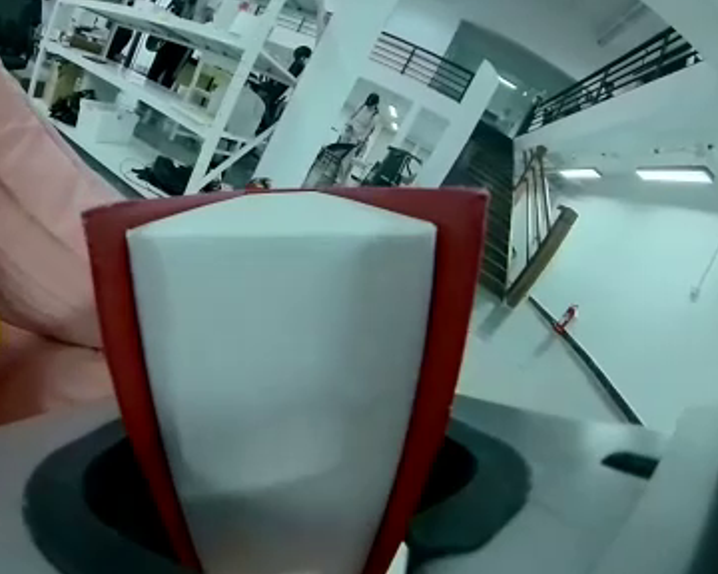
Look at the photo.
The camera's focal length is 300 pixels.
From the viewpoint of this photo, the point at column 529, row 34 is 5.002 meters away.
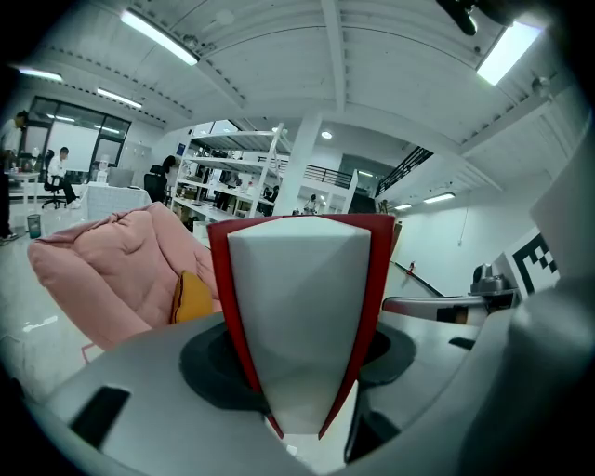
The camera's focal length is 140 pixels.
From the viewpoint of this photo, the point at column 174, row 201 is 2.125 meters away.
